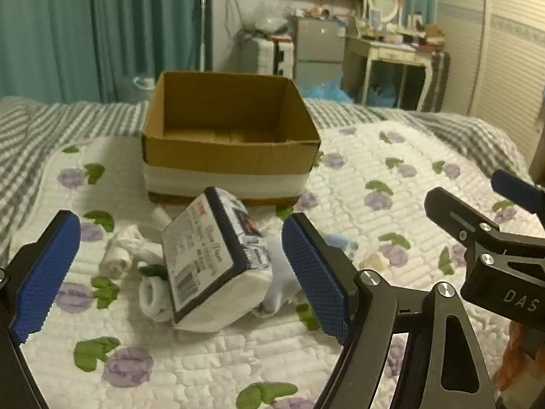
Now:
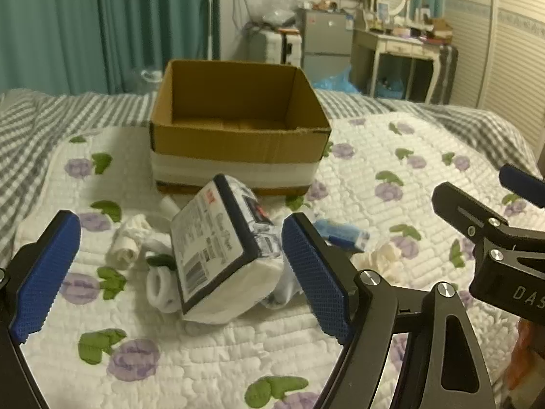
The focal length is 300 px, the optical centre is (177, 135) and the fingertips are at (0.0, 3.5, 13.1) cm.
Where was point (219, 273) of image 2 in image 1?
[209, 284]
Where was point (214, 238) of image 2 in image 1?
[205, 250]
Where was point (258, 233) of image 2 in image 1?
[247, 245]
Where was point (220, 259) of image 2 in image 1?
[210, 271]
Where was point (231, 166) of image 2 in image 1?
[221, 178]
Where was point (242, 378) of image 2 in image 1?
[232, 384]
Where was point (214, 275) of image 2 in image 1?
[204, 285]
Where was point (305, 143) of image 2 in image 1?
[294, 155]
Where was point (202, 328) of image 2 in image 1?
[193, 336]
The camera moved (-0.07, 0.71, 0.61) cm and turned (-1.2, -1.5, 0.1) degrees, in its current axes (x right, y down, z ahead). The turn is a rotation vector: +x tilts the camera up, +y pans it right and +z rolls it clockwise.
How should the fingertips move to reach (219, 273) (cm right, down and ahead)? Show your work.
Match in image 1: (209, 284)
Lens distortion: too large to triangulate
Depth by eye ≈ 19.6 cm
Right of the camera ≈ 3.0 cm
Down from the camera ≈ 9.8 cm
From the fingertips = (right, down, depth) − fingertips = (3.0, 9.8, 19.6) − (0.0, 3.5, 13.1) = (3.0, 6.3, 6.5) cm
Between the fingers? no
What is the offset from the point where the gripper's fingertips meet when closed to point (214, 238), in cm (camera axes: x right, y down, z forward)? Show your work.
Match in image 1: (205, 250)
Lens distortion: small
Without the rotation = (205, 250) rotated by (1.2, 1.5, -0.1) degrees = (213, 243)
Parallax in y = 243 − 238 = 5 px, too small to triangulate
Depth by eye ≈ 22.2 cm
Right of the camera ≈ 2.9 cm
Down from the camera ≈ 8.0 cm
From the fingertips = (right, down, depth) − fingertips = (2.9, 8.0, 22.2) − (0.0, 3.5, 13.1) = (2.9, 4.5, 9.1) cm
Between the fingers? no
